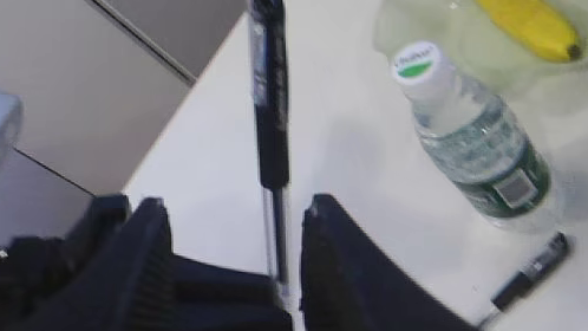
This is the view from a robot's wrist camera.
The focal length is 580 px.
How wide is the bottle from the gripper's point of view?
5.8 centimeters
